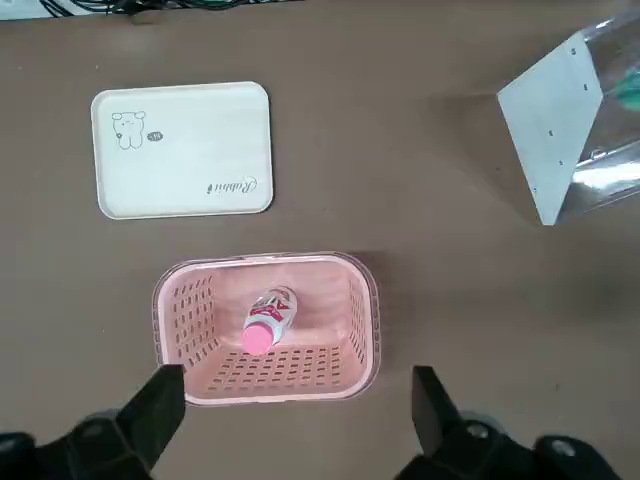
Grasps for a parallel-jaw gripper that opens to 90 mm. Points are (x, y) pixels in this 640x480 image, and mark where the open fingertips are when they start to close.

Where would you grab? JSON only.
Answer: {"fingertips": [[230, 338], [292, 321]]}

